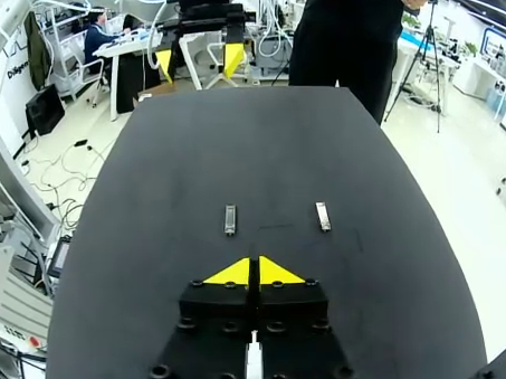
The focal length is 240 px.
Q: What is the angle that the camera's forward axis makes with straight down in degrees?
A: 41°
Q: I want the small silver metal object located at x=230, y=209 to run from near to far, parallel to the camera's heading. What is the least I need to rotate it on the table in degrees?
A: 0°
